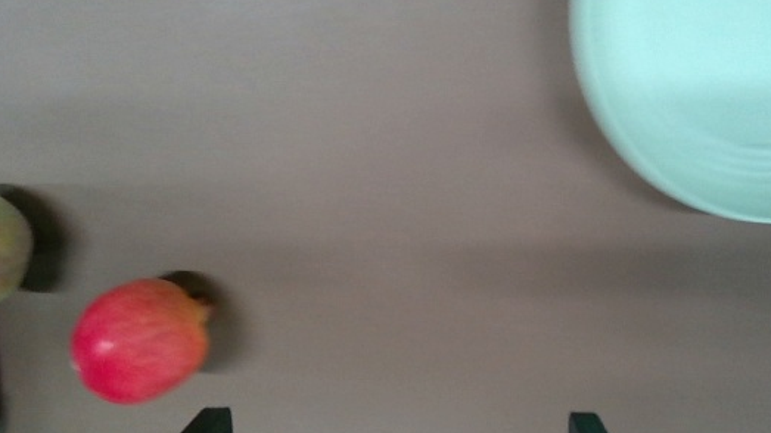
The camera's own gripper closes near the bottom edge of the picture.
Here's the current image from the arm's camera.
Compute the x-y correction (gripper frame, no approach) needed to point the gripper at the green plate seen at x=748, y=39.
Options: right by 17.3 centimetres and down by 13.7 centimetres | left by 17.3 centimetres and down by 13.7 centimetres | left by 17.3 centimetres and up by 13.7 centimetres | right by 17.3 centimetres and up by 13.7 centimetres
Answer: right by 17.3 centimetres and up by 13.7 centimetres
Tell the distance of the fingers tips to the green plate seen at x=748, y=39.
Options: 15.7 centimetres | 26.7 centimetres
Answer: 26.7 centimetres
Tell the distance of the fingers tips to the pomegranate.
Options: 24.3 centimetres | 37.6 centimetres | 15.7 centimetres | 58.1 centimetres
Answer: 24.3 centimetres
